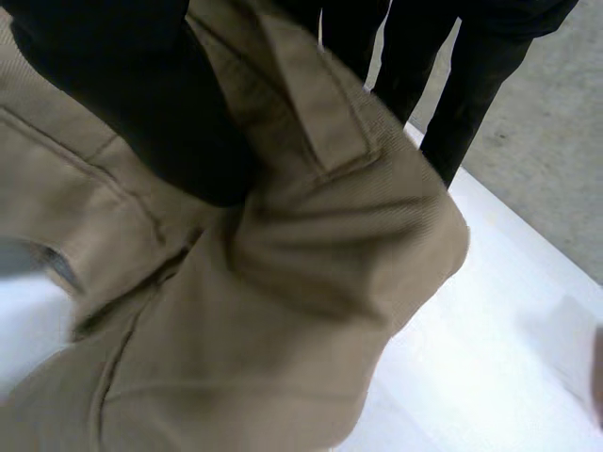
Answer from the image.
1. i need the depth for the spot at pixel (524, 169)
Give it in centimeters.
The depth is 59.5 cm.
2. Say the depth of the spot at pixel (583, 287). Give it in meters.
About 0.505 m from the camera.
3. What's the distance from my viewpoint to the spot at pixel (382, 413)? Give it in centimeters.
Around 17.2 cm.
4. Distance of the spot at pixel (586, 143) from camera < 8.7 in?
No.
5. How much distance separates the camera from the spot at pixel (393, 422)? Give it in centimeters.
Around 17.1 cm.
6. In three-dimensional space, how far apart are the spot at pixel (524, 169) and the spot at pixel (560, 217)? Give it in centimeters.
Approximately 9.3 cm.
